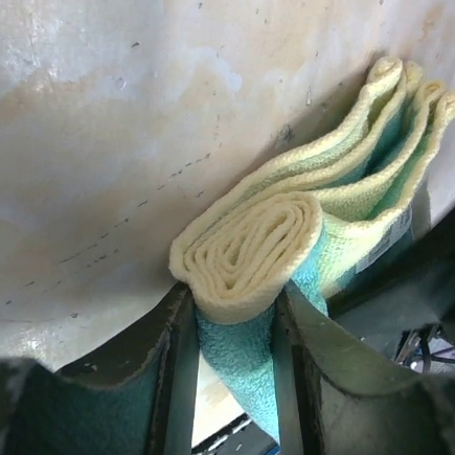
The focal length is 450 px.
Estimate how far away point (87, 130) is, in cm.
9.7
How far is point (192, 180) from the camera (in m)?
0.128
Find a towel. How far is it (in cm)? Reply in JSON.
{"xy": [311, 218], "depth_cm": 13.6}
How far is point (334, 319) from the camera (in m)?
0.190
